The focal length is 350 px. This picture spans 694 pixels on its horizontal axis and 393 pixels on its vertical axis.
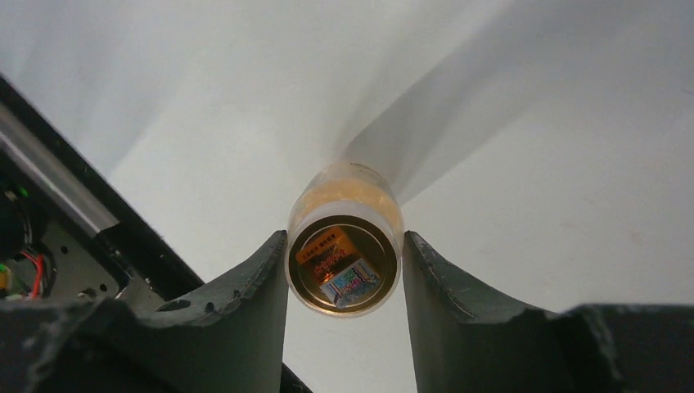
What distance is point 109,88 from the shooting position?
0.762 ft

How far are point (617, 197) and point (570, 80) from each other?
7.3 centimetres

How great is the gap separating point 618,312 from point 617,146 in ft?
0.675

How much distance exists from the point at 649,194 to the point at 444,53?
141 millimetres

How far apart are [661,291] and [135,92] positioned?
0.354 meters

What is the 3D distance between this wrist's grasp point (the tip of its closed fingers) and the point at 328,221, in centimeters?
2.5

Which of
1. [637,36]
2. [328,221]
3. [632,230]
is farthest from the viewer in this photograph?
[632,230]

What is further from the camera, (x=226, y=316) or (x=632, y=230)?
(x=632, y=230)

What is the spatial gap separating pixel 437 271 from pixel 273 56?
0.169 metres

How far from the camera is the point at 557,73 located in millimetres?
190

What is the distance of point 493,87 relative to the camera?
0.196 m

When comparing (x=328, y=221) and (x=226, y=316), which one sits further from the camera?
(x=328, y=221)

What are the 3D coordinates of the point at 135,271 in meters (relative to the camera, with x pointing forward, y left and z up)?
(0.263, 0.161, -0.055)

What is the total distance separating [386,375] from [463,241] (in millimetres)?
118

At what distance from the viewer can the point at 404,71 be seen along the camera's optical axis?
0.661 ft

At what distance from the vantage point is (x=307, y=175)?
0.227 meters

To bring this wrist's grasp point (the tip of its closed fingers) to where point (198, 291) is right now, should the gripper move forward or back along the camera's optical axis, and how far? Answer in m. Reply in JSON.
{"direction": "back", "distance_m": 0.066}

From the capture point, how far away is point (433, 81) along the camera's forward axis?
0.200m

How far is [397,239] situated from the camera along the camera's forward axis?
138 millimetres

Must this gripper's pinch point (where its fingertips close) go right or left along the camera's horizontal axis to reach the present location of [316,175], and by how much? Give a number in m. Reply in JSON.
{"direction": "left", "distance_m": 0.021}

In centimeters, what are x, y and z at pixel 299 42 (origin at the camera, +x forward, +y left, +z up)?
(20.6, 3.0, 9.2)

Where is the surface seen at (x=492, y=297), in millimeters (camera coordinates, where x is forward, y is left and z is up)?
(79, -32, -23)

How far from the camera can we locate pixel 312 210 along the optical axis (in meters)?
0.133

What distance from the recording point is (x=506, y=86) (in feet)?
0.640

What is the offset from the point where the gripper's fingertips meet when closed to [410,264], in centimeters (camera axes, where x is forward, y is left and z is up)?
(-2.9, -2.1, -0.6)

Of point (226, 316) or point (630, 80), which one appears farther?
point (630, 80)

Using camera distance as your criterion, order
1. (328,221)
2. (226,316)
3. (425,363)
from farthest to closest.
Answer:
(328,221), (425,363), (226,316)
